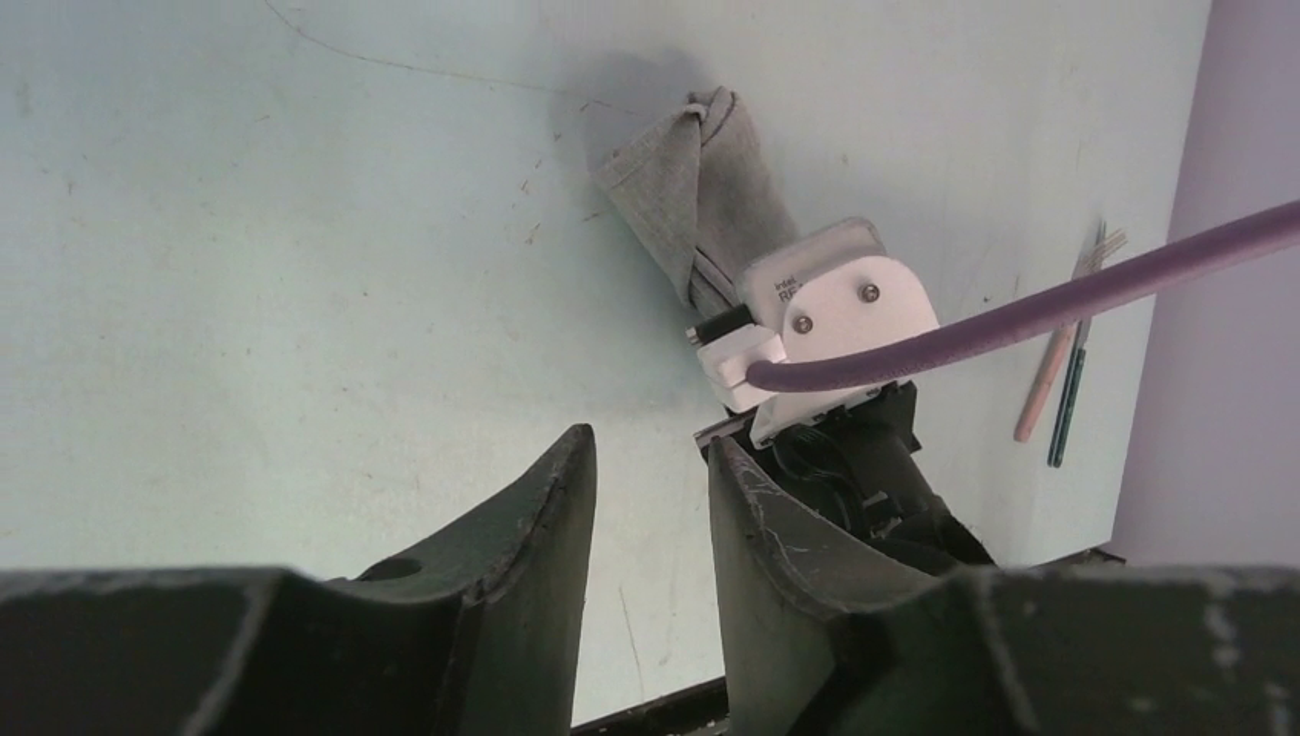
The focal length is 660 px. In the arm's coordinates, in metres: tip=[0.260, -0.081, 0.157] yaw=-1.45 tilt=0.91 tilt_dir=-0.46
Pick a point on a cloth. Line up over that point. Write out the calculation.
Cloth: pixel (684, 180)
Going straight down, the gripper lands at: (437, 367)
Gap right in the image ≈ 0.102 m
Gap up in the image ≈ 0.078 m
Image right, in the arm's axes = (cos(yaw), sin(yaw)) = (cos(-1.45), sin(-1.45)) = (0.121, -0.993)
Image up, in the arm's axes = (-sin(yaw), cos(yaw)) = (0.993, 0.121)
Move = gap right * image right + gap up * image up = 0.102 * (0.121, -0.993) + 0.078 * (0.993, 0.121) = (0.090, -0.092) m
New position = tip + move = (0.260, -0.081) + (0.090, -0.092) = (0.350, -0.173) m
Length of the move = sqrt(0.090^2 + (-0.092)^2) = 0.129 m
Already lined up (within 0.02 m)? 0.129 >= 0.02, so no
